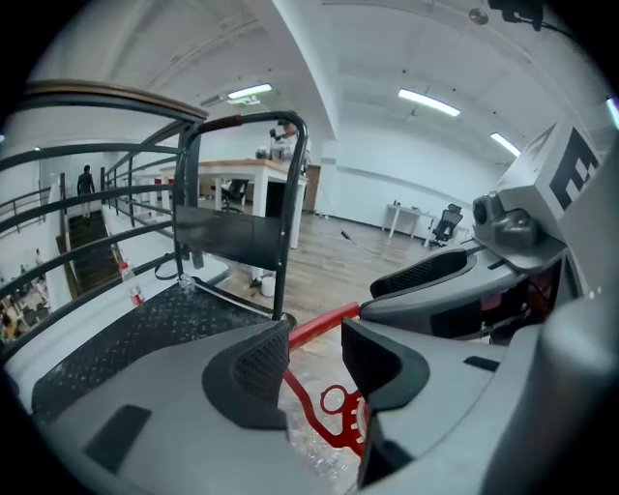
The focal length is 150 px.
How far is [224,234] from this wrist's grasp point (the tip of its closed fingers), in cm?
39.6

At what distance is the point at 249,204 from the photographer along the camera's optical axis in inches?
173.08

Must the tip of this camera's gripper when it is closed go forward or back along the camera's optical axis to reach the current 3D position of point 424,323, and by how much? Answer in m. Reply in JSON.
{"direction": "back", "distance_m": 0.030}

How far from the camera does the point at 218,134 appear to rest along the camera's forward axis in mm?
4127

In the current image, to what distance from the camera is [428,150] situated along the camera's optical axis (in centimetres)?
288.1

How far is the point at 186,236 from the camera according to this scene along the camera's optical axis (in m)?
0.43

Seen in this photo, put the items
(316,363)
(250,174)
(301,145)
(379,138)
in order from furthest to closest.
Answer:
(379,138) > (250,174) > (316,363) > (301,145)

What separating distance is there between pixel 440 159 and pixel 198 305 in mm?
5225

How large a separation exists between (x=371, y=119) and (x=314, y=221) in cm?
320.2

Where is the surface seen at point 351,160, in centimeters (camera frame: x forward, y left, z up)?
(355.1, -98.9, 239.2)

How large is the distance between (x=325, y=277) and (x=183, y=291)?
0.93m

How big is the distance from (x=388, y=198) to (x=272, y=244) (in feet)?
13.79

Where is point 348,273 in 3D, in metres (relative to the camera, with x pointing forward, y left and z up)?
(1.307, -0.308, -0.222)

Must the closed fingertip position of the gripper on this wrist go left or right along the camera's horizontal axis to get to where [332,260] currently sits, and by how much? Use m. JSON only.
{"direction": "right", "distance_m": 0.171}

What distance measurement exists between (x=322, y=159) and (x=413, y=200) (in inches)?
107.86

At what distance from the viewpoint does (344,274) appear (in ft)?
4.17

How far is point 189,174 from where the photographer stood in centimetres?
57.8

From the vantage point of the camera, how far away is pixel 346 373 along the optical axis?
46.9cm

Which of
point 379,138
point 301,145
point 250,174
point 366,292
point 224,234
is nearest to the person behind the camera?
point 301,145

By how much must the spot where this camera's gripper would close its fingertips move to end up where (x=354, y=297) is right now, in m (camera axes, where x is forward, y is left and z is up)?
(0.871, -0.269, -0.286)

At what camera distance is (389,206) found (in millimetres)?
3560

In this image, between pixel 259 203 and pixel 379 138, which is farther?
pixel 379 138

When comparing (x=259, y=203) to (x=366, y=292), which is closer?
(x=259, y=203)

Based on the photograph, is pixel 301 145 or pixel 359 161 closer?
pixel 301 145

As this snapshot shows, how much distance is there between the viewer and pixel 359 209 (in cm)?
402.1

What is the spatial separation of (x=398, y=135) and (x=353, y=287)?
422.3 cm

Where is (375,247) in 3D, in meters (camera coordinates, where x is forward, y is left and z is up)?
(2.208, -0.955, 0.012)
